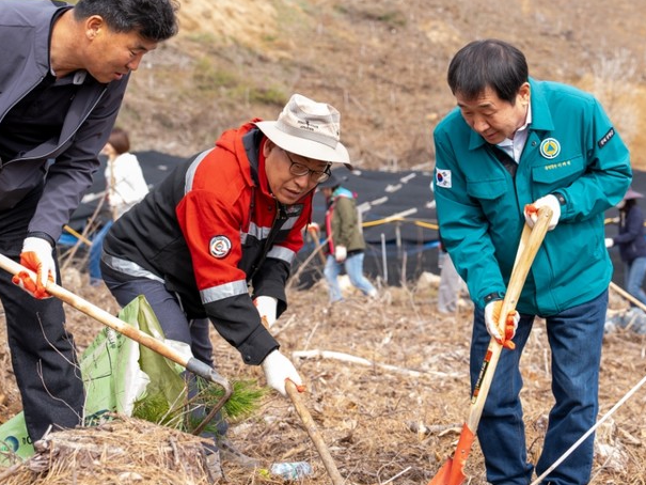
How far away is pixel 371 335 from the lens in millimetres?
6254

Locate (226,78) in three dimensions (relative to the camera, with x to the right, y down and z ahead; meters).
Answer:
(-2.33, -3.98, 21.01)

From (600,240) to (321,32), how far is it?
23890 millimetres

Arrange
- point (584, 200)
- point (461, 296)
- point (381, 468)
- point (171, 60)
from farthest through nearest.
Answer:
point (171, 60), point (461, 296), point (381, 468), point (584, 200)

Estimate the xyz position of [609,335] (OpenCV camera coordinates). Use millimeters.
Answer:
(2408, 787, 7130)

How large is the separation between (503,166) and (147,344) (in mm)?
1351

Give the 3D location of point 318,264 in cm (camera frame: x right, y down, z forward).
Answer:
(-5, 26, 1007)

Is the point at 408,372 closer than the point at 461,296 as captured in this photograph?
Yes

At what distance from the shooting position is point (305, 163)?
9.18ft

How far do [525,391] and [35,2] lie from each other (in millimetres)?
3320

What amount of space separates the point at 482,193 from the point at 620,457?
158cm

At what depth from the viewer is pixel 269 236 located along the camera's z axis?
3112 millimetres

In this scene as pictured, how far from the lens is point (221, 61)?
22171 millimetres

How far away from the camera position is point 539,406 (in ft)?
15.0

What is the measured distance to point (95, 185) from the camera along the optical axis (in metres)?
11.2

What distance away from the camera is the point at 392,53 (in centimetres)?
2633

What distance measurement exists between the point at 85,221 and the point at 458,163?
24.6 ft

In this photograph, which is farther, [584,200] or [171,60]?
[171,60]

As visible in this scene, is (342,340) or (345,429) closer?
(345,429)

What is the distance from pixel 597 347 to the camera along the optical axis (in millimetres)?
3042

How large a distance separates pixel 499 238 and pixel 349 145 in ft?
58.5

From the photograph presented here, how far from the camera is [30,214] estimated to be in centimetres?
329

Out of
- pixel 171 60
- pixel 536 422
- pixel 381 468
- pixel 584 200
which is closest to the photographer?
pixel 584 200
